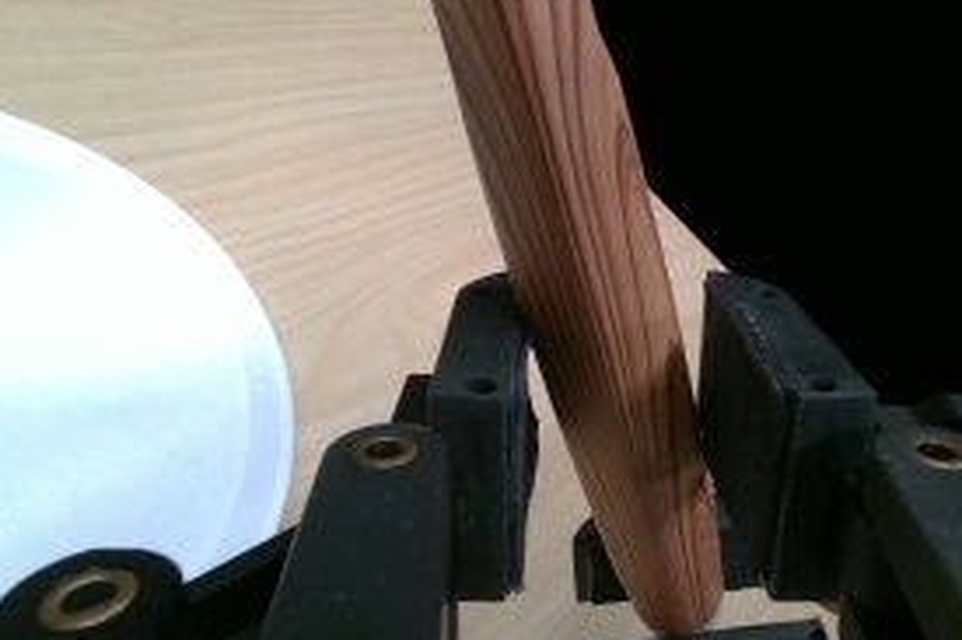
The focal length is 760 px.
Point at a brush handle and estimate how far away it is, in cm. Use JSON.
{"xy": [543, 103], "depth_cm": 8.2}
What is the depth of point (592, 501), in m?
0.116
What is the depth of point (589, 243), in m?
0.089
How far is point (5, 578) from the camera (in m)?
0.165
